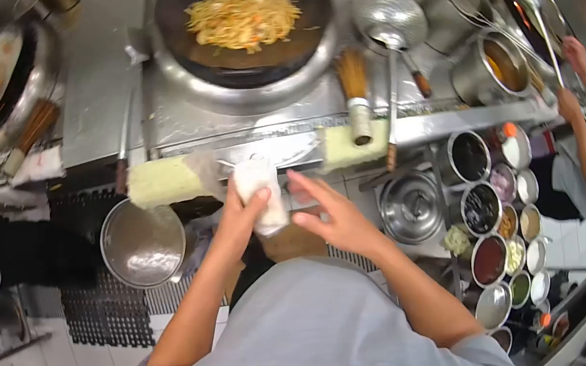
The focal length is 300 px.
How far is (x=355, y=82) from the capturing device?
0.777m

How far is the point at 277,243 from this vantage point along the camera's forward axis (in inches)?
57.77

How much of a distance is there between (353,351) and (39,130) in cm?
102.9

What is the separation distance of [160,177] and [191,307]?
396 millimetres

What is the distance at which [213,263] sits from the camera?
0.409m

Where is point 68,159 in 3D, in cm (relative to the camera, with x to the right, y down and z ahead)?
(-64.8, -6.2, 68.1)

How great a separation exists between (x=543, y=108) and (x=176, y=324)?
1385 mm

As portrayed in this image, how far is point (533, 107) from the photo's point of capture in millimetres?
866

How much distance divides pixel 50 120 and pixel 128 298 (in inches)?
43.59

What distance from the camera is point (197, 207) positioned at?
1.000m

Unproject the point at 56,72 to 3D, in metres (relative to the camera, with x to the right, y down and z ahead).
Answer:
(-0.868, -0.398, 0.778)

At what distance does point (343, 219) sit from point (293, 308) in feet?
0.457

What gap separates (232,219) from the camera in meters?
0.414

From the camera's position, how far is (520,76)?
734mm

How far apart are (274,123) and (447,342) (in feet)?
2.223

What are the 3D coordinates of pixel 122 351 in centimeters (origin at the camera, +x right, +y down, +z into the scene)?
(-99.5, 102.2, 134.6)

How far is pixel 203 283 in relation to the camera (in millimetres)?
403

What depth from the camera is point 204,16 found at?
66.5cm

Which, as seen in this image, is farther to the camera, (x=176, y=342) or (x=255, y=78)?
(x=255, y=78)
